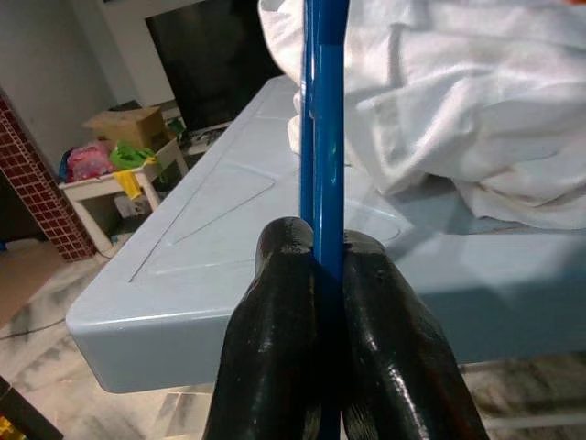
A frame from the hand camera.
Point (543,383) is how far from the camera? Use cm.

84.0 centimetres

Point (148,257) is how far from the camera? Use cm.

19.6 centimetres

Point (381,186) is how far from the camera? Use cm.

17.4 centimetres

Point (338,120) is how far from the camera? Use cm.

7.9 centimetres

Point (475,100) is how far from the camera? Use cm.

13.9 centimetres

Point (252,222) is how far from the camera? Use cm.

20.8 centimetres

